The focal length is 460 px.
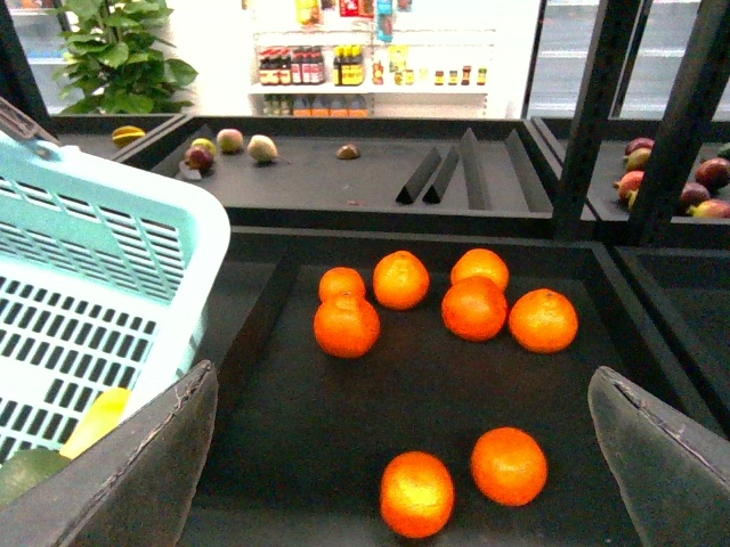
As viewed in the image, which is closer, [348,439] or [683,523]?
[683,523]

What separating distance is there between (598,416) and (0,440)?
48.4 cm

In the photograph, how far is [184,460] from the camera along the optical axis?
0.276 feet

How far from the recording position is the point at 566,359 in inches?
26.11

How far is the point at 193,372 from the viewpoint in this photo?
92 millimetres

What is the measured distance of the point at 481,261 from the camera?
30.04 inches

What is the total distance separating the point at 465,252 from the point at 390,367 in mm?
282

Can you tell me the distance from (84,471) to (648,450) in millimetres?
94

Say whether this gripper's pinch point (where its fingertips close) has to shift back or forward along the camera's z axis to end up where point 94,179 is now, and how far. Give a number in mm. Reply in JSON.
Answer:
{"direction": "forward", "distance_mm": 190}

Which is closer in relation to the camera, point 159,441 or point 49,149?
point 159,441

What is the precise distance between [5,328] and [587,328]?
29.83 inches

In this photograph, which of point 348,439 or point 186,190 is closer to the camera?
point 186,190

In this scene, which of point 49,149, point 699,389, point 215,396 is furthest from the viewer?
point 699,389

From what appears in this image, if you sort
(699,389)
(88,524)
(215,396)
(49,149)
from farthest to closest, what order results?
(699,389) → (49,149) → (215,396) → (88,524)

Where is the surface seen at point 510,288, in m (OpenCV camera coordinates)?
(0.259, 0.018, 0.810)

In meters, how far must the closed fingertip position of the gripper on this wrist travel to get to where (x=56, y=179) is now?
0.30

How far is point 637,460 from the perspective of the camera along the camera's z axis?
85mm

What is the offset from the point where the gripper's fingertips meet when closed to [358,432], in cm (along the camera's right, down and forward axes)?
(-1.6, 17.3, 47.6)

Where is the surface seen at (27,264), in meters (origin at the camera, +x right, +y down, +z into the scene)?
(-0.335, -0.014, 0.446)

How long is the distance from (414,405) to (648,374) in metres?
0.31

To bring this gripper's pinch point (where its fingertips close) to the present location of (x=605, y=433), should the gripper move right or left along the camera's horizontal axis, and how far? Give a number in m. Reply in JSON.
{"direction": "right", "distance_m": 0.042}

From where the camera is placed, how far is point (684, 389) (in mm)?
544

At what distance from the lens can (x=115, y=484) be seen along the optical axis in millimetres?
66

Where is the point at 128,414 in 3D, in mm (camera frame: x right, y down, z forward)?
(-120, 68, 227)

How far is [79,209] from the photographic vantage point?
321 millimetres

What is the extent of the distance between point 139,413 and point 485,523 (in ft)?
1.56

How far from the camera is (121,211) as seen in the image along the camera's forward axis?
0.31m
